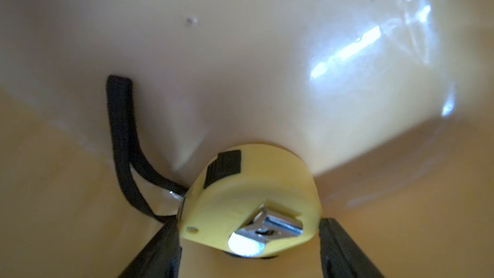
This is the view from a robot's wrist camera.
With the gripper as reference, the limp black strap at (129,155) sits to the left.
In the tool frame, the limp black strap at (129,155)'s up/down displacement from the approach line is 3 centimeters up.
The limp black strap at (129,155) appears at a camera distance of 9 centimeters.
